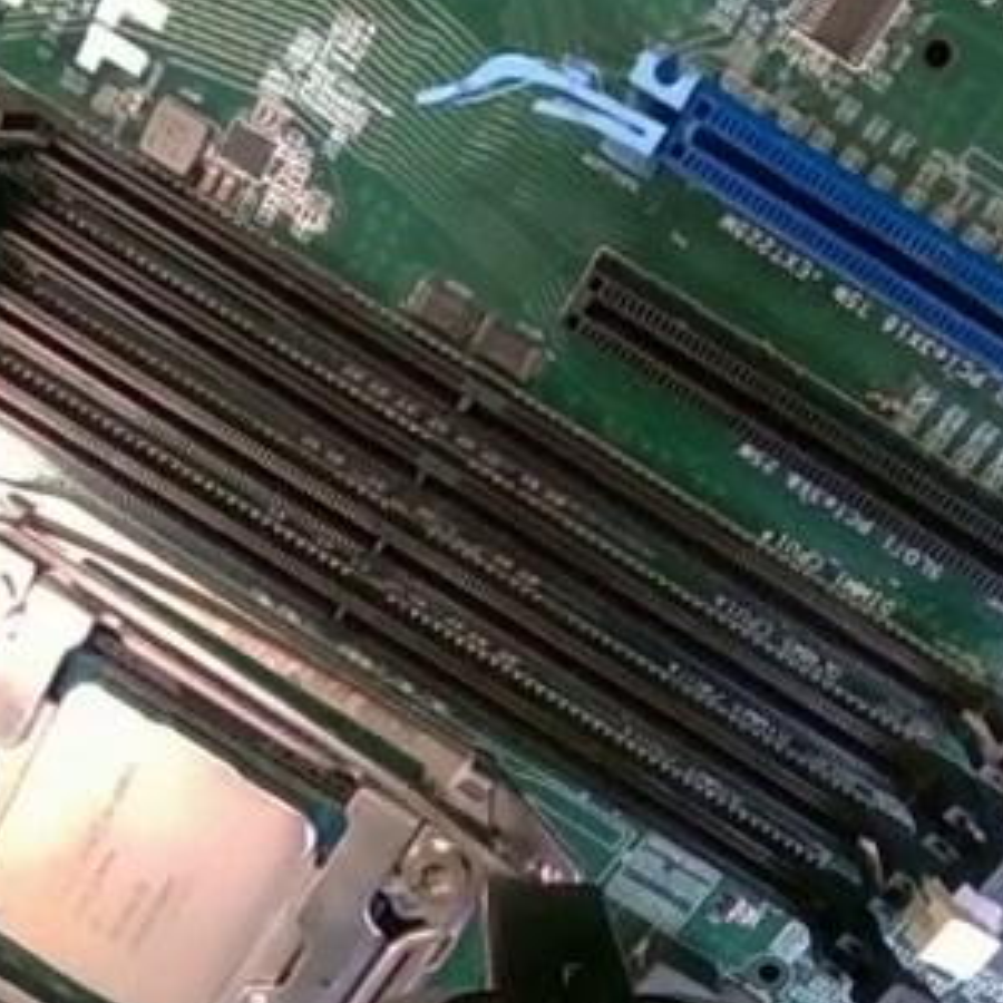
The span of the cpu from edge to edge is 4 centimetres.
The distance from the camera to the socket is 18 centimetres.
